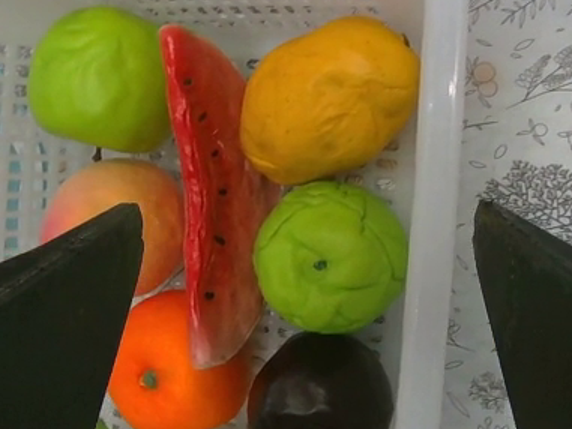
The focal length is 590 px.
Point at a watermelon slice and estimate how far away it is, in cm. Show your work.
Location: (230, 197)
Edges: (213, 45), (243, 345)
Span in the image = √((243 - 213)² + (345 - 45)²) = 301 px
Physical span ≈ 13.9 cm
Depth = focal length · physical span / span in the image = 590 · 13.9 / 301 = 27.2 cm
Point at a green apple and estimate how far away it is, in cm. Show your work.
Location: (96, 77)
Edges: (99, 6), (99, 146)
Span in the image = 146 - 6 = 140 px
Physical span ≈ 6.8 cm
Depth = focal length · physical span / span in the image = 590 · 6.8 / 140 = 28.7 cm
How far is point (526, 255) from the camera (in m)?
0.112
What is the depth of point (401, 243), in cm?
24.8
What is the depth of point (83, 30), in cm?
28.2
